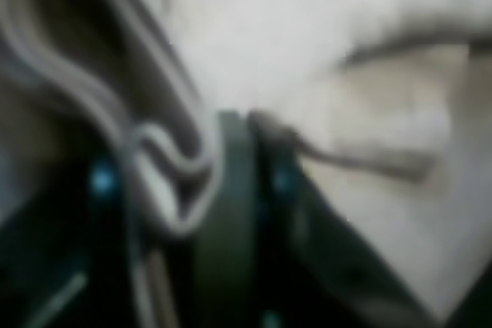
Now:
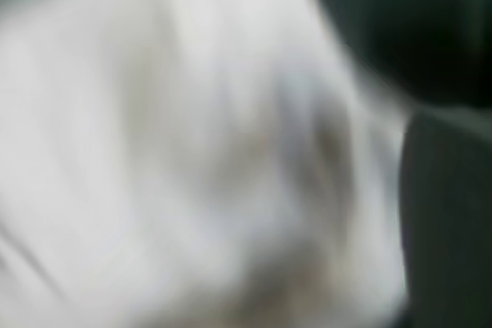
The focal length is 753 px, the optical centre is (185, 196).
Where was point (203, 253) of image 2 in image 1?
out of view
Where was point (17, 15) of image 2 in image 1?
out of view
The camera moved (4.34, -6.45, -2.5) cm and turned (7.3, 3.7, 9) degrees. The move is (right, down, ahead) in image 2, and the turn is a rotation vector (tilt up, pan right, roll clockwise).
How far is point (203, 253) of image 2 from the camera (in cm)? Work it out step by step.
In image 1: out of view, so can't triangulate
Depth by eye ≈ 25.7 cm
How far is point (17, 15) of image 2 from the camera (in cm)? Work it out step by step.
In image 1: out of view, so can't triangulate
Depth by eye ≈ 23.5 cm
